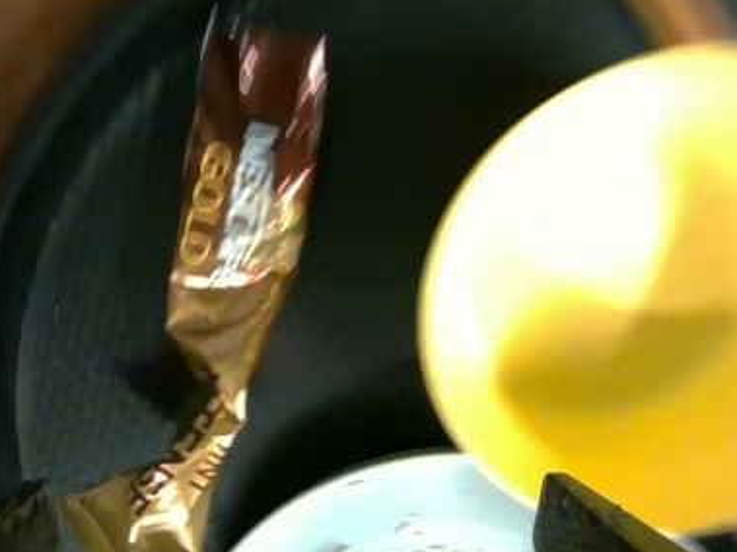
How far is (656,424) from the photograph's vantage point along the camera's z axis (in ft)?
0.659

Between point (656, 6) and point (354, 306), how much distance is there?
12.0 centimetres

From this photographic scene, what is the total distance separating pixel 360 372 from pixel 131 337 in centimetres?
7.5

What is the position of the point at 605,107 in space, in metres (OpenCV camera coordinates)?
(0.056, -0.040, 0.157)

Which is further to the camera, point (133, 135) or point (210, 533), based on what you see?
point (210, 533)

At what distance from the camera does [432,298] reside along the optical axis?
0.505ft

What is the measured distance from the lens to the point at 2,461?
195 millimetres

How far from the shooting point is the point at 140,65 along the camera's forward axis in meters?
0.174

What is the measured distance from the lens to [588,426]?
0.203 m

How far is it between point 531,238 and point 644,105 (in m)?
0.048

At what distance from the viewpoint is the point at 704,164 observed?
0.194 meters

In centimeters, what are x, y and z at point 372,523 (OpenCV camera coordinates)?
(0.1, 8.3, 21.2)

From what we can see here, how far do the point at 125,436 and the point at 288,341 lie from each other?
6.5cm

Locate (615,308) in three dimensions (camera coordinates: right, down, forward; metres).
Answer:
(0.076, 0.010, 0.204)

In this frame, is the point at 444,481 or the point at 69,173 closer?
the point at 69,173

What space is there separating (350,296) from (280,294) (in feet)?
0.083

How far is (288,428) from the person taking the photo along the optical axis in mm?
207

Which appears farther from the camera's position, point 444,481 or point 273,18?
point 444,481

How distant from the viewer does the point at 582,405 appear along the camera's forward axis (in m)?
0.206

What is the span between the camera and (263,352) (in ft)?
0.660

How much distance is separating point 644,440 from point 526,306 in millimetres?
53
